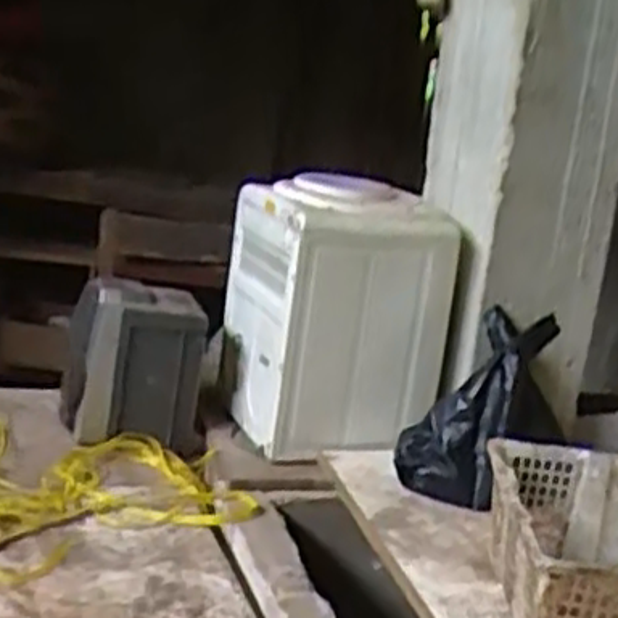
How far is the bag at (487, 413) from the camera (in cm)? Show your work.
Opposite edges: (553, 314), (427, 496)
Actual size: about 35.6 cm
Apparent size = sqrt((553 - 427)^2 + (496 - 314)^2) = 221 px
Focal length: about 1040 px
Depth = focal length * actual size / apparent size = 1040 * 35.6 / 221 = 167.5 cm
